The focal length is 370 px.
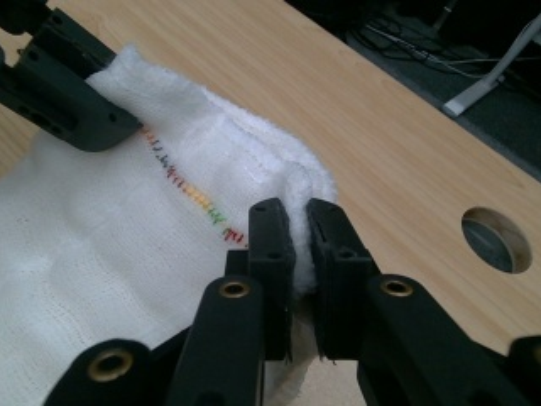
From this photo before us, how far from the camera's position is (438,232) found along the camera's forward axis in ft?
0.761

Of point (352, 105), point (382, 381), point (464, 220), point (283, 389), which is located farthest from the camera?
point (352, 105)

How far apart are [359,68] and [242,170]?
0.804 feet

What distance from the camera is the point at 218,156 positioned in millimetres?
119

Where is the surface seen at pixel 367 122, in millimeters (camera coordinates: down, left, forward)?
(-60, -73, 278)

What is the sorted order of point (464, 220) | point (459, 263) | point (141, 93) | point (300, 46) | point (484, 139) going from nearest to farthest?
point (141, 93)
point (459, 263)
point (464, 220)
point (300, 46)
point (484, 139)

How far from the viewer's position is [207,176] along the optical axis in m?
0.116

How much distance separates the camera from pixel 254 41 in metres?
0.305

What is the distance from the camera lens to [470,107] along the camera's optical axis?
1516mm

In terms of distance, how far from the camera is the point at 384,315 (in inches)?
2.50

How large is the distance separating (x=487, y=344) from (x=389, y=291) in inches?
6.57

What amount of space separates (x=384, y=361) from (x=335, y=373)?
115mm

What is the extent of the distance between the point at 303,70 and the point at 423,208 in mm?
145

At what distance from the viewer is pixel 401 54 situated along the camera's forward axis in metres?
1.633

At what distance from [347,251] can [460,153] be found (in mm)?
246

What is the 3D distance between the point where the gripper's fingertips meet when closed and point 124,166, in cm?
6.0

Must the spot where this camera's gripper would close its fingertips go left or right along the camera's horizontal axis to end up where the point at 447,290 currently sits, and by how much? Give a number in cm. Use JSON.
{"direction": "right", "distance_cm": 9.4}

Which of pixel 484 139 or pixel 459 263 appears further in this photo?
pixel 484 139

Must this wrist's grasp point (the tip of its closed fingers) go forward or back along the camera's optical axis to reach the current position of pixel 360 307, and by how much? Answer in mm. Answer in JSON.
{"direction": "back", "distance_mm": 36}

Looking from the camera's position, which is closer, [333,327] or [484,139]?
[333,327]

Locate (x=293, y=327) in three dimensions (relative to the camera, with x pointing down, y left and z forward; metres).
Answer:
(0.031, -0.006, 0.091)

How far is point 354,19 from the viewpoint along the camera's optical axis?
159.3cm

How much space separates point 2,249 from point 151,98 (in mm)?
81

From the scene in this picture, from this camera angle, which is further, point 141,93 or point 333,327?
point 141,93

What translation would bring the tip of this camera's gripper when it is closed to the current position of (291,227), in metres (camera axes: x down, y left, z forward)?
(-0.002, 0.001, -0.014)

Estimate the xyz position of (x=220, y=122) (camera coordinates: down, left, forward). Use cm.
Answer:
(-2.8, 1.8, 12.8)

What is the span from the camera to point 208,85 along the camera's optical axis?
10.29 inches
